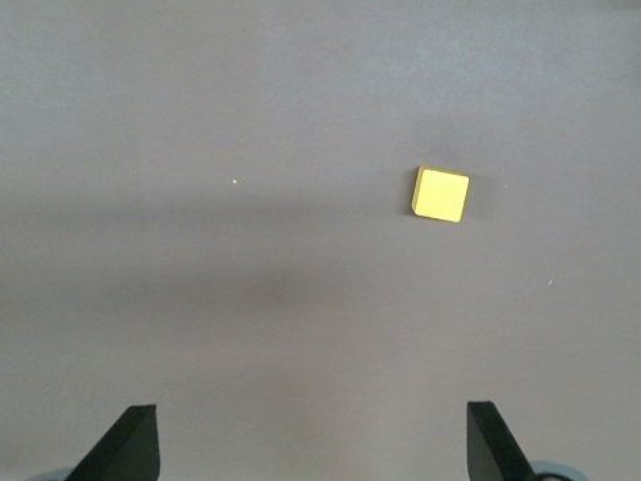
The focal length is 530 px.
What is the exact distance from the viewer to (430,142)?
1.922 feet

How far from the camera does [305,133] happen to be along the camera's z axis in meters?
0.594

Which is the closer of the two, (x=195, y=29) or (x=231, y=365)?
(x=195, y=29)

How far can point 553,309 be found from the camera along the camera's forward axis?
2.023ft

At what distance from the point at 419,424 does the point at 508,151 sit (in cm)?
35.5

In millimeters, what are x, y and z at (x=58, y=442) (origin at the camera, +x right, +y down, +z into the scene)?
(-340, 263, 707)

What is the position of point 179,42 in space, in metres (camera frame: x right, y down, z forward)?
(-0.156, -0.220, 0.582)

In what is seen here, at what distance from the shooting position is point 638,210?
1.911ft

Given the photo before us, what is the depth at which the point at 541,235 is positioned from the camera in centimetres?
59.8

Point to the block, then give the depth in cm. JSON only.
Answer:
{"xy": [439, 194], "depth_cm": 55.4}

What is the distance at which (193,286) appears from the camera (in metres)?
0.645

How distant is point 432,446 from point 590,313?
0.840ft

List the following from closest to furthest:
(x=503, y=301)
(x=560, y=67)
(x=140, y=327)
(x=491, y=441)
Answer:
(x=491, y=441) < (x=560, y=67) < (x=503, y=301) < (x=140, y=327)

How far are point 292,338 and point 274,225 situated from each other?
14.1 cm

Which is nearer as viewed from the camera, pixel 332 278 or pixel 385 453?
pixel 332 278

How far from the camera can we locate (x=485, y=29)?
21.79 inches

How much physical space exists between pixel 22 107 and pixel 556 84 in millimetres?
607

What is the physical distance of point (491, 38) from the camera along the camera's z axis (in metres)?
0.555
